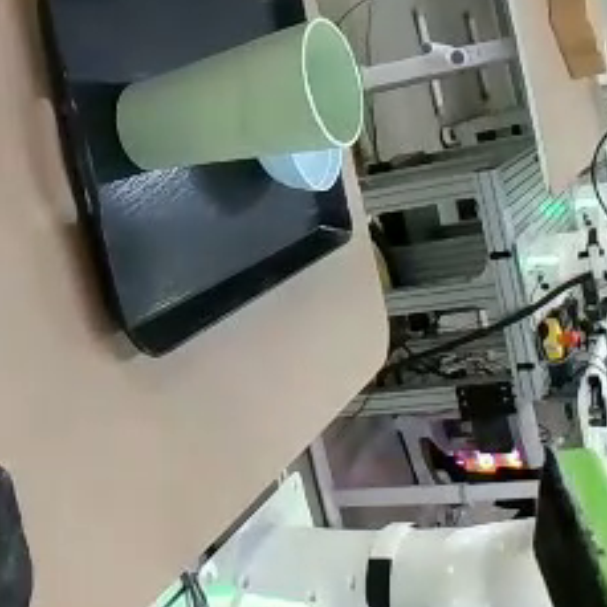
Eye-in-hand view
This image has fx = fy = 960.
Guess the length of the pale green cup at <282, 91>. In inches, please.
6.7
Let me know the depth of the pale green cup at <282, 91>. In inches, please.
23.5
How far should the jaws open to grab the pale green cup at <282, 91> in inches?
2.9
